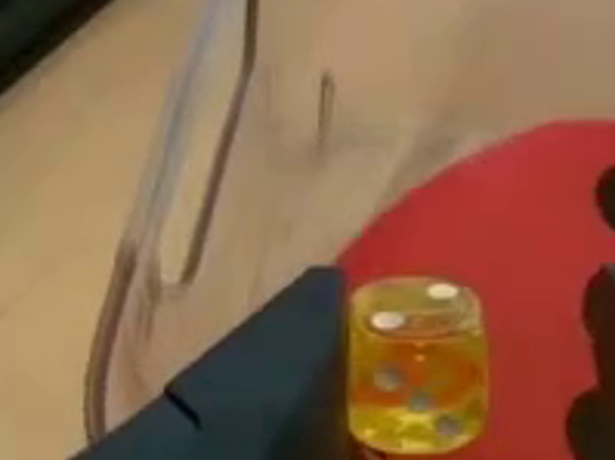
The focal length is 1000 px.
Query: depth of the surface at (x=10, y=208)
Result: 267 mm
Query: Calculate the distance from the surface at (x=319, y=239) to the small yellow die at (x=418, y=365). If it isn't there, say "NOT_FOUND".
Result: 155 mm
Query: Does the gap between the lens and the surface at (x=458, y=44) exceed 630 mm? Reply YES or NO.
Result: NO
